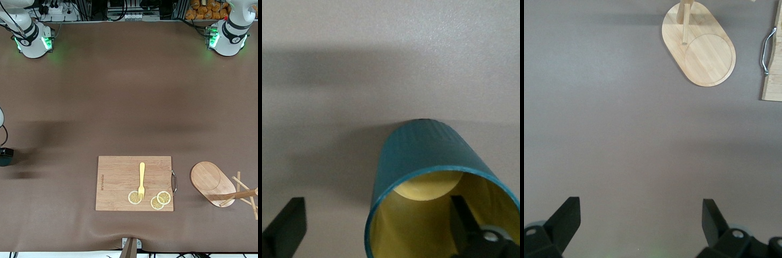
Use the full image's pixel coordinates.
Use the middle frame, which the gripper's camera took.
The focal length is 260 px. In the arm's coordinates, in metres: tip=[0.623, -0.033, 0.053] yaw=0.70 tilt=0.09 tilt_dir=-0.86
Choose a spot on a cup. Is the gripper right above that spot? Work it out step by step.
Cup: at (437, 196)
Where the gripper would land: (378, 201)
Offset right in the image ≈ 0.047 m
Offset up in the image ≈ -0.032 m
Image right, in the arm's axes = (cos(yaw), sin(yaw)) = (cos(0.70), sin(0.70)) = (0.765, 0.644)
Image up, in the arm's axes = (-sin(yaw), cos(yaw)) = (-0.644, 0.765)
Move = offset right · image right + offset up · image up = 0.047 · (0.765, 0.644) + (-0.032) · (-0.644, 0.765) = (0.057, 0.006) m
Target = tip + move = (0.623, -0.033) + (0.057, 0.006) = (0.680, -0.027) m
Distance to move = √(0.057² + 0.006²) = 0.057 m
Lined up (within 0.02 m)? 0.057 ≥ 0.02, so no
